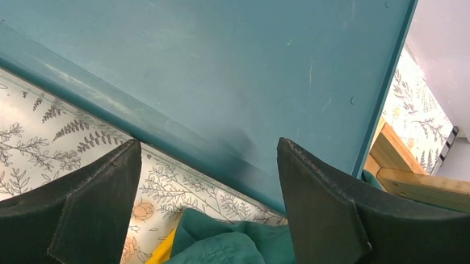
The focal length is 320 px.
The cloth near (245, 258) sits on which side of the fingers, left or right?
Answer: Right
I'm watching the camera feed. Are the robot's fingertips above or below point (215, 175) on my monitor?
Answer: Above
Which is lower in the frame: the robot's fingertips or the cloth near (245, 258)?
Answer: The cloth near (245, 258)
